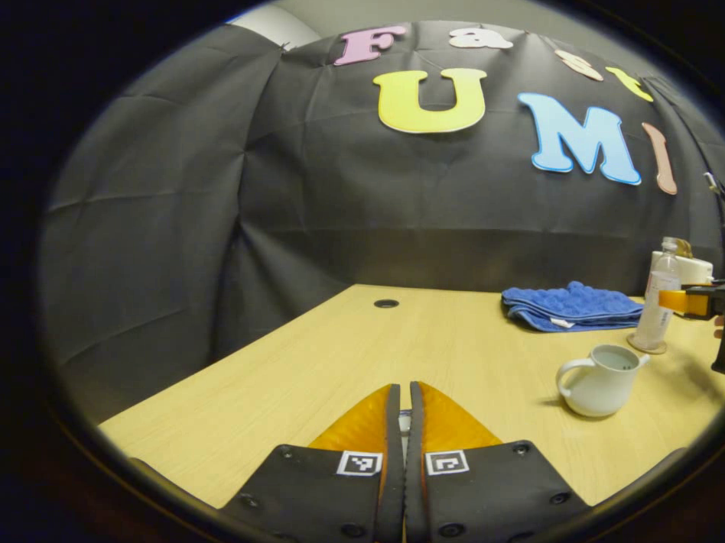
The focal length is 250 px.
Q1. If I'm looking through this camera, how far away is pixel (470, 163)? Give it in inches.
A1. About 21.2in

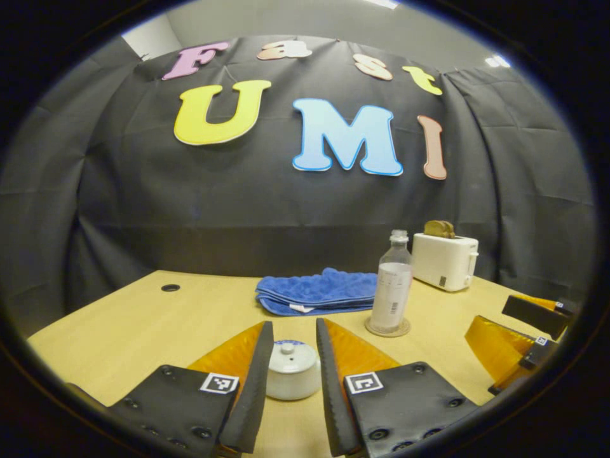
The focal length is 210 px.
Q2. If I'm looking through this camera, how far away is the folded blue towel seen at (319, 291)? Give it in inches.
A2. About 19.1in

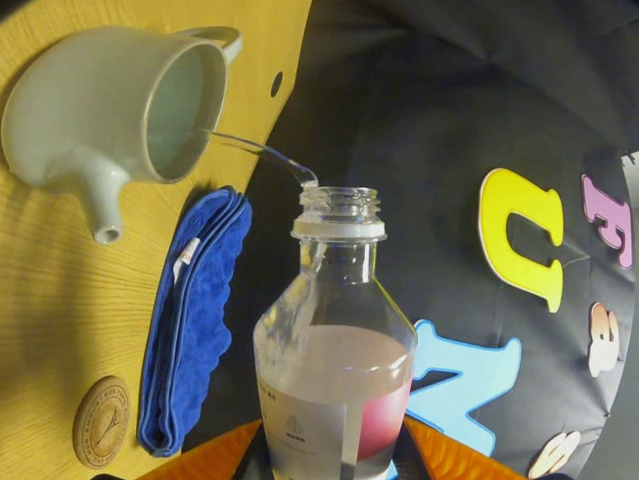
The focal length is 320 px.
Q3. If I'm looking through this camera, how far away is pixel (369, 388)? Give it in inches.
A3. About 3.3in

